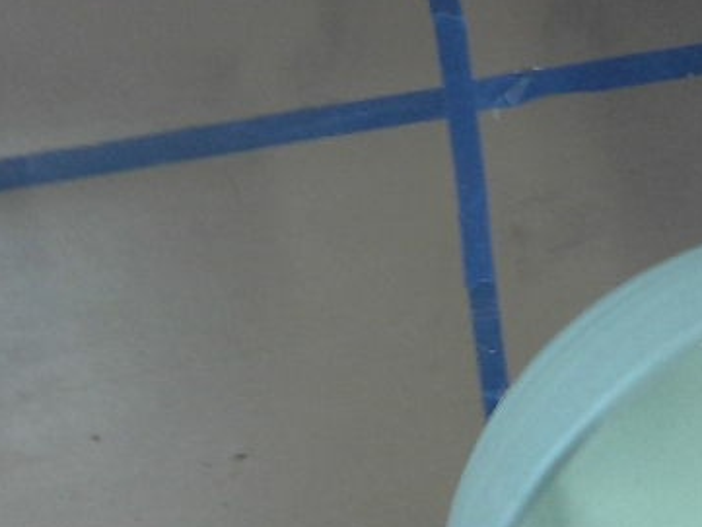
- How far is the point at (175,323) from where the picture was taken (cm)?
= 30.6
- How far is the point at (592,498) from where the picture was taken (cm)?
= 18.2
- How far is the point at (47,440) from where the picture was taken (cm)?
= 31.4
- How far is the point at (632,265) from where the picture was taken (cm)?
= 31.1
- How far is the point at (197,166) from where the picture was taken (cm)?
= 29.4
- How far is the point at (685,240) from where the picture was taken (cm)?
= 31.0
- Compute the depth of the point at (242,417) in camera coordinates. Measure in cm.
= 31.6
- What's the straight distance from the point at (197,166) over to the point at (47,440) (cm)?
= 11.0
